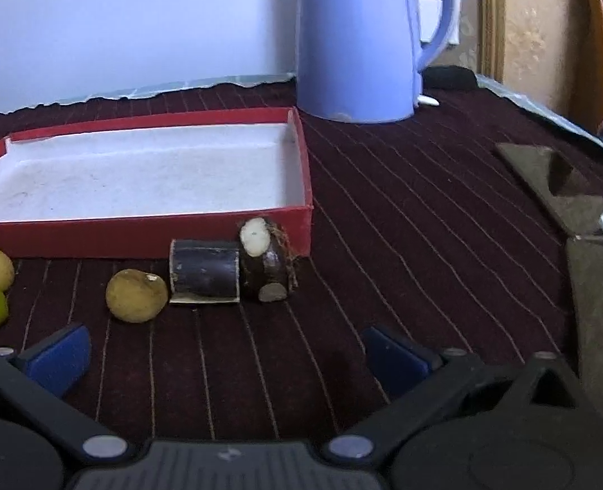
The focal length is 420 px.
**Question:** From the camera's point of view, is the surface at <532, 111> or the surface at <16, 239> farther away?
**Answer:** the surface at <532, 111>

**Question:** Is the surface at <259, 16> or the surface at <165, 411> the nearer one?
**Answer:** the surface at <165, 411>

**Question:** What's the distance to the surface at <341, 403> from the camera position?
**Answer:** ~6.2 inches

